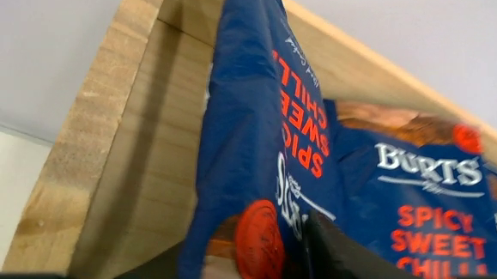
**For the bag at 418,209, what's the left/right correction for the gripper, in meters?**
right: 0.094

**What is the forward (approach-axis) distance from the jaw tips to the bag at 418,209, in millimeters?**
43

